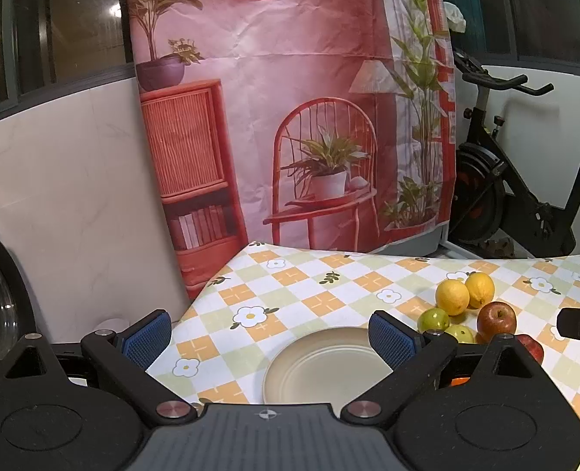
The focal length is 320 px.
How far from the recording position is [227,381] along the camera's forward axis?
0.40 meters

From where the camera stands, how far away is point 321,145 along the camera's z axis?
3.318 ft

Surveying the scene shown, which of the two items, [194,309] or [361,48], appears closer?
[194,309]

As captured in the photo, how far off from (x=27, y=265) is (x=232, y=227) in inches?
32.31

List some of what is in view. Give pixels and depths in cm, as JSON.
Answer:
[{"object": "apple", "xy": [496, 320], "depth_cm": 37.7}, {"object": "plate", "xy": [317, 360], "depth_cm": 41.8}, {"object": "lemons", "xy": [453, 296], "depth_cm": 45.2}]

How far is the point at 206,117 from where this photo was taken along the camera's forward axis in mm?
809

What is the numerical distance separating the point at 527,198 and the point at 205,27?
4.283 feet

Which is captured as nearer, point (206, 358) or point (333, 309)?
point (206, 358)

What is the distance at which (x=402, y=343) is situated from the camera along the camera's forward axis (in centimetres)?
10.7

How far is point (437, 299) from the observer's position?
478 mm

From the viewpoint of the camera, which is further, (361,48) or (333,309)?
(361,48)

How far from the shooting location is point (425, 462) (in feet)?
0.14

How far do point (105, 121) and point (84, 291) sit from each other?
649 mm

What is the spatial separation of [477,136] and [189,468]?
5.368 ft

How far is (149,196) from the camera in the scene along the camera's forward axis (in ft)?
3.55

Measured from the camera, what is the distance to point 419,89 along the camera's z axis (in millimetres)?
1141

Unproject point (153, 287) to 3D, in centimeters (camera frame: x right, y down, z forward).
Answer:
(-53.7, 20.6, 119.7)

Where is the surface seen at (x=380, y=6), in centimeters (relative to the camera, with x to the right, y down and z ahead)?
(34.2, -82.6, 93.6)
